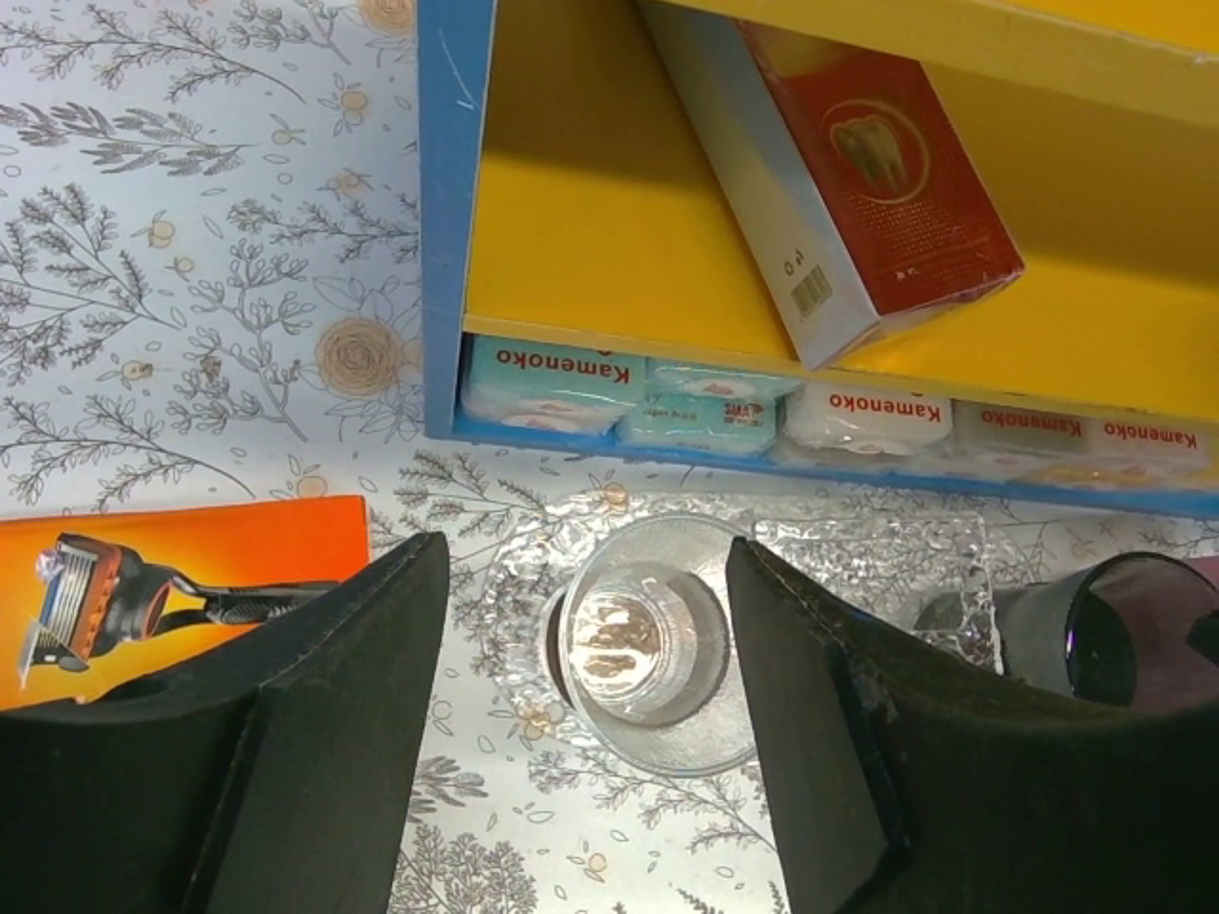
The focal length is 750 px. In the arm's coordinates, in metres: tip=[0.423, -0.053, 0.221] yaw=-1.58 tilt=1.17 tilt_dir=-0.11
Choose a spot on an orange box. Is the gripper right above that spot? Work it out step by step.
Orange box: at (174, 574)
Spot straight below the gripper: (489, 624)
Gap right in the image ≈ -0.127 m
Gap up in the image ≈ 0.015 m
Image right, in the arm's axes = (cos(yaw), sin(yaw)) = (cos(-1.58), sin(-1.58)) = (-0.009, -1.000)
Image up, in the arm's axes = (-sin(yaw), cos(yaw)) = (1.000, -0.009)
Move = gap right × image right + gap up × image up = -0.127 × (-0.009, -1.000) + 0.015 × (1.000, -0.009) = (0.016, 0.127) m
New position = tip + move = (0.423, -0.053) + (0.016, 0.127) = (0.439, 0.074) m
Distance to move = √(0.016² + 0.127²) = 0.128 m
Lined up (within 0.02 m)? 0.128 ≥ 0.02, so no
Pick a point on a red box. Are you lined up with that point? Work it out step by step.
Red box: at (877, 160)
Spot straight below the gripper: (489, 624)
Gap right in the image ≈ 0.085 m
Gap up in the image ≈ 0.116 m
Image right, in the arm's axes = (cos(yaw), sin(yaw)) = (cos(-1.58), sin(-1.58)) = (-0.009, -1.000)
Image up, in the arm's axes = (-sin(yaw), cos(yaw)) = (1.000, -0.009)
Move = gap right × image right + gap up × image up = 0.085 × (-0.009, -1.000) + 0.116 × (1.000, -0.009) = (0.115, -0.086) m
New position = tip + move = (0.423, -0.053) + (0.115, -0.086) = (0.538, -0.139) m
Distance to move = √(0.115² + (-0.086)²) = 0.144 m
Lined up (within 0.02 m)? 0.144 ≥ 0.02, so no
